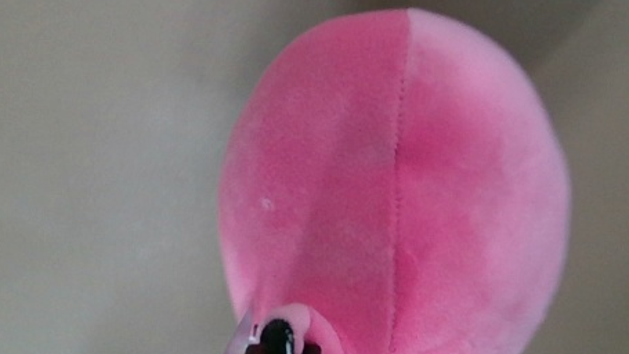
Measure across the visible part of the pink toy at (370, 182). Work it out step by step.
True size: about 13.2 cm
Edges: (259, 84), (534, 328)
Apparent size = sqrt((534 - 259)^2 + (328 - 84)^2) = 368 px
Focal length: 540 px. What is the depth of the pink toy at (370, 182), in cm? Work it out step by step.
Distance = focal length * true size / apparent size = 540 * 13.2 / 368 = 19.4 cm
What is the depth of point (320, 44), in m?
0.181
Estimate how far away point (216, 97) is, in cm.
38.7
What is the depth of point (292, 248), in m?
0.180
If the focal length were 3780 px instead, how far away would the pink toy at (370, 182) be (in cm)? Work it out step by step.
Distance = focal length * true size / apparent size = 3780 * 13.2 / 368 = 135.6 cm
